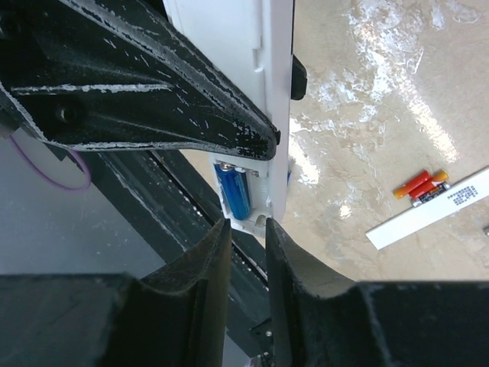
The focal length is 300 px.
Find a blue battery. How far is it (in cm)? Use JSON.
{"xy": [233, 180], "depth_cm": 12.9}
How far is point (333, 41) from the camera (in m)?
0.308
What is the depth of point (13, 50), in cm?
8.5
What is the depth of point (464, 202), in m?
0.331
